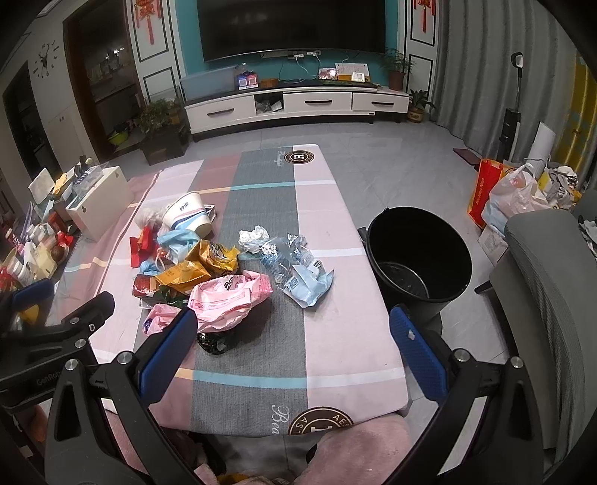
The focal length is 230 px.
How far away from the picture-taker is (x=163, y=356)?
0.07 m

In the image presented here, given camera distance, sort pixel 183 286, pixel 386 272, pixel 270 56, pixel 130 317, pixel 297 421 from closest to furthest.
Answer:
1. pixel 297 421
2. pixel 183 286
3. pixel 130 317
4. pixel 386 272
5. pixel 270 56

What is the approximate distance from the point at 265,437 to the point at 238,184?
520 millimetres

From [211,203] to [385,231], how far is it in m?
0.39

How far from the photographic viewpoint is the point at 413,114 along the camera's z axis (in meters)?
1.92

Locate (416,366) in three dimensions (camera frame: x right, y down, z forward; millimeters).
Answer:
(50, 51, 76)

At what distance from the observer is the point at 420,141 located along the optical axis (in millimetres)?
1650

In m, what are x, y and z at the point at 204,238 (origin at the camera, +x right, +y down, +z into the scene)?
(-0.179, -0.009, 0.425)

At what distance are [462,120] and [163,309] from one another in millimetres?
2717

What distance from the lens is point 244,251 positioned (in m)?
0.40

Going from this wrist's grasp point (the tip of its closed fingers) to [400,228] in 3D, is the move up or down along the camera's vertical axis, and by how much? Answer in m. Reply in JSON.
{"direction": "up", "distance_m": 0.067}

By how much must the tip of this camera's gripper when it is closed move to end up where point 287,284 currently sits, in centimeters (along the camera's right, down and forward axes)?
(-1.3, 2.4, 20.5)

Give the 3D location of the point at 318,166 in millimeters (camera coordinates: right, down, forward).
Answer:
(59, -198, 574)

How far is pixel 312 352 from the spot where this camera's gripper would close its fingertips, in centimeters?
18.8

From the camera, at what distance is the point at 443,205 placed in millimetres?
1088

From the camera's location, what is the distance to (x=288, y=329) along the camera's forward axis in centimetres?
30.5

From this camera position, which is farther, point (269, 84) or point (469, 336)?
point (269, 84)

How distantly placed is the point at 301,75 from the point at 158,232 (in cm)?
202.7

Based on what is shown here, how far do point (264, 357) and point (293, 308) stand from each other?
0.276ft

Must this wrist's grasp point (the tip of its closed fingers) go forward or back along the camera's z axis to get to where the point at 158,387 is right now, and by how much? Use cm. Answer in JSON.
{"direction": "back", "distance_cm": 6.8}

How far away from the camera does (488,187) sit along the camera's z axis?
834 millimetres

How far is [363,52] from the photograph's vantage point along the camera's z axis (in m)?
1.55

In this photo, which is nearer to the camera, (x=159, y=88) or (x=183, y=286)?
(x=183, y=286)

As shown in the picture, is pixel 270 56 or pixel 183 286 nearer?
pixel 183 286

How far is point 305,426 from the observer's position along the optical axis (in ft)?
0.70

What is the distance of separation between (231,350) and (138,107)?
4101 millimetres

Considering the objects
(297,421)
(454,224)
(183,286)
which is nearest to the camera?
(297,421)
